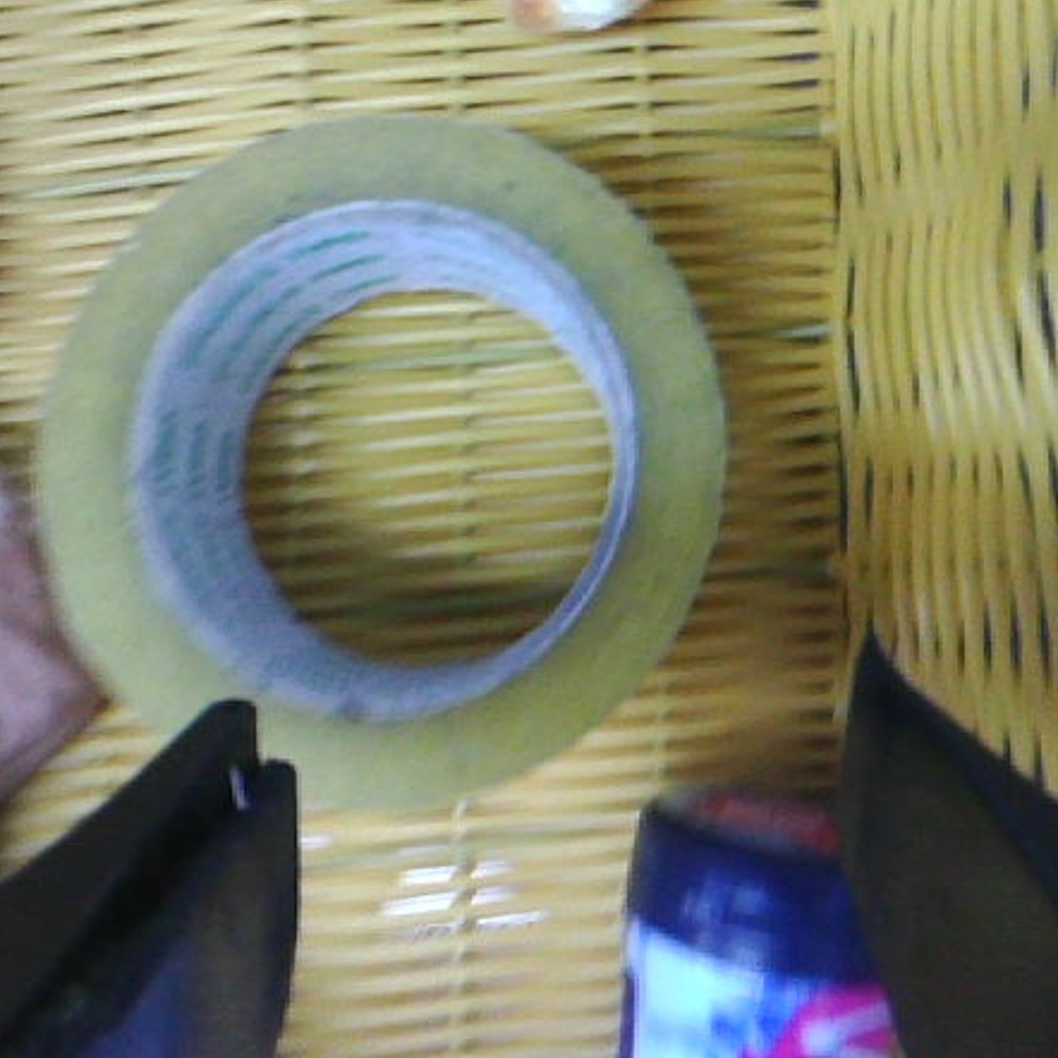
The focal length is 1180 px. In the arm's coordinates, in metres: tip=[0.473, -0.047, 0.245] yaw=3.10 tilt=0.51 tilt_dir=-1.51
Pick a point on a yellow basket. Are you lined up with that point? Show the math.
Yellow basket: pixel (999, 341)
Spot straight below the gripper: (588, 726)
Gap right in the picture ≈ 0.069 m
Gap up in the picture ≈ 0.060 m
Picture right, in the arm's axes = (cos(yaw), sin(yaw)) = (cos(3.10), sin(3.10)) = (-0.999, 0.042)
Picture up, in the arm's axes = (-sin(yaw), cos(yaw)) = (-0.042, -0.999)
Move = gap right · picture right + gap up · picture up = 0.069 · (-0.999, 0.042) + 0.060 · (-0.042, -0.999) = (-0.071, -0.057) m
Target = tip + move = (0.473, -0.047) + (-0.071, -0.057) = (0.402, -0.104) m
Length of the move = √((-0.071)² + (-0.057)²) = 0.091 m
Lined up (within 0.02 m)? 0.091 ≥ 0.02, so no
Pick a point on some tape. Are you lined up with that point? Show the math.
Tape: pixel (381, 455)
Spot straight below the gripper: (588, 726)
Gap right in the picture ≈ -0.042 m
Gap up in the picture ≈ 0.051 m
Picture right, in the arm's axes = (cos(yaw), sin(yaw)) = (cos(3.10), sin(3.10)) = (-0.999, 0.042)
Picture up, in the arm's axes = (-sin(yaw), cos(yaw)) = (-0.042, -0.999)
Move = gap right · picture right + gap up · picture up = -0.042 · (-0.999, 0.042) + 0.051 · (-0.042, -0.999) = (0.040, -0.053) m
Target = tip + move = (0.473, -0.047) + (0.040, -0.053) = (0.513, -0.100) m
Length of the move = √(0.040² + (-0.053)²) = 0.066 m
Lined up (within 0.02 m)? 0.066 ≥ 0.02, so no
